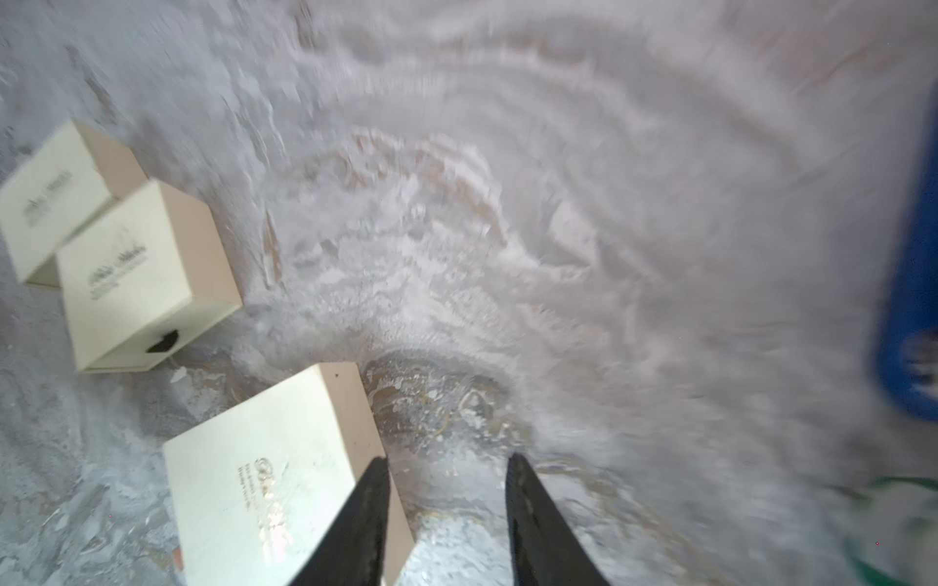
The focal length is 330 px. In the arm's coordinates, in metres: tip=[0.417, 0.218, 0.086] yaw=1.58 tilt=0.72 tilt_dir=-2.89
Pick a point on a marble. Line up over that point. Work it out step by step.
Marble: at (564, 208)
Spot straight below the gripper: (483, 431)
Error right in the image ≈ 0.047 m
Error up in the image ≈ 0.110 m
Image right, in the arm's axes = (cos(yaw), sin(yaw)) = (cos(1.58), sin(1.58)) = (-0.009, 1.000)
Image up, in the arm's axes = (-sin(yaw), cos(yaw)) = (-1.000, -0.009)
Move = error right × image right + error up × image up = 0.047 × (-0.009, 1.000) + 0.110 × (-1.000, -0.009) = (-0.110, 0.046) m
New position = tip + move = (0.417, 0.218) + (-0.110, 0.046) = (0.307, 0.264) m
Distance to move = √((-0.110)² + 0.046²) = 0.119 m
Lined up already (within 0.02 m)? 0.119 ≥ 0.02, so no
